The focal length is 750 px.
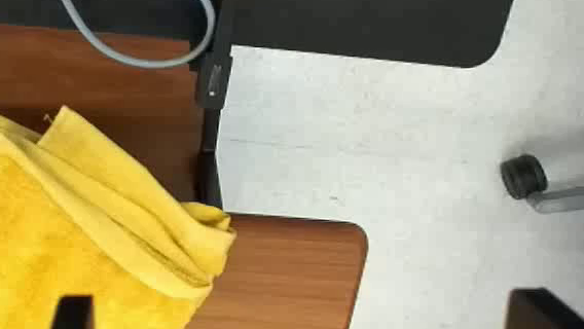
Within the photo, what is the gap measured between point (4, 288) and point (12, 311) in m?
0.02

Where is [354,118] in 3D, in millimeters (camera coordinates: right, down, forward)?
(91, -68, 1187)

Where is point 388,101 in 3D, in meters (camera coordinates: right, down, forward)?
(0.140, -0.093, 1.185)

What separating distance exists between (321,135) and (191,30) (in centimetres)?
74.4

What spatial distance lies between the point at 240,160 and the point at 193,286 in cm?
75.1

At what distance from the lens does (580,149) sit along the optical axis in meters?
1.25

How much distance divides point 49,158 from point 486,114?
89.0 centimetres

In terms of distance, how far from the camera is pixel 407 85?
3.868 ft

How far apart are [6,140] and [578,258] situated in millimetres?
1115

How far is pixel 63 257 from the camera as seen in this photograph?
0.45 metres

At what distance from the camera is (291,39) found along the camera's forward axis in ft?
1.53

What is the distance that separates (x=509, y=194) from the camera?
4.138 feet

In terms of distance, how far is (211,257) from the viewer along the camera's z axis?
447 millimetres

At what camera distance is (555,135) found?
1.24 m

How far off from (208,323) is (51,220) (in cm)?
14.2

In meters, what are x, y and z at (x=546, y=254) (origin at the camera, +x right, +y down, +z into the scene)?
(0.413, 0.152, 1.318)

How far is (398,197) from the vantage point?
1248 millimetres

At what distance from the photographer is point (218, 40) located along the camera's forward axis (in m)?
0.42
